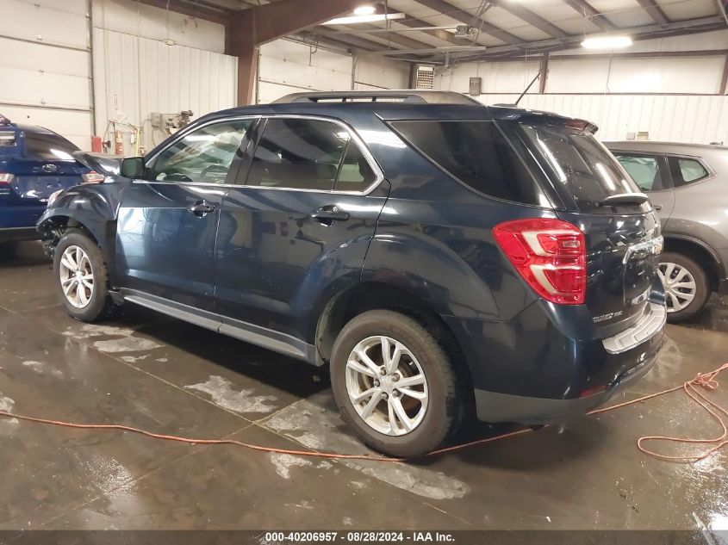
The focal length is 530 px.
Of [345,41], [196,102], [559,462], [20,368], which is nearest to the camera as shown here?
[559,462]

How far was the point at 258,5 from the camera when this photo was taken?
446 inches

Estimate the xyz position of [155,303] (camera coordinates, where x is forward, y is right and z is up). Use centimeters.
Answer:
(359, -142, -21)

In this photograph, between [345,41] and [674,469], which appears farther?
[345,41]

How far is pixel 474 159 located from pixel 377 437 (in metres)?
1.40

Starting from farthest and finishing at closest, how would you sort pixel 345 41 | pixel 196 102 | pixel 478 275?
pixel 345 41
pixel 196 102
pixel 478 275

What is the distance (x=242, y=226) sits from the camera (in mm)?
2982

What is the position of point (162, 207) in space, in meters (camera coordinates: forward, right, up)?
(3.44, -1.31, 0.43)

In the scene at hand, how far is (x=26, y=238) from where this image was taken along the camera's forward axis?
19.4 ft

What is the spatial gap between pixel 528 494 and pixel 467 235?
120cm

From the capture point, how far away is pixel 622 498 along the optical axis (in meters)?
2.38

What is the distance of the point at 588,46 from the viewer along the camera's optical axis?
11305 mm

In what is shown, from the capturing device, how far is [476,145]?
7.71 ft

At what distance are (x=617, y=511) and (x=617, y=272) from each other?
3.40ft

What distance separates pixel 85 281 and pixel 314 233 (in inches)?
95.0

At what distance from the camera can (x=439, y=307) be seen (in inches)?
90.4

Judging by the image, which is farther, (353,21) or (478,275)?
(353,21)

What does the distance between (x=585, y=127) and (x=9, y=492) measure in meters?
3.16

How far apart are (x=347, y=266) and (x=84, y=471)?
149 cm

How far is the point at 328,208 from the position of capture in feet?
8.58

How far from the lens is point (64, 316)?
439cm

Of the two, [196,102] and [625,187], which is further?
[196,102]

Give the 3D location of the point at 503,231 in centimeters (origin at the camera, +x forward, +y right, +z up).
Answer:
(215, 57, 17)
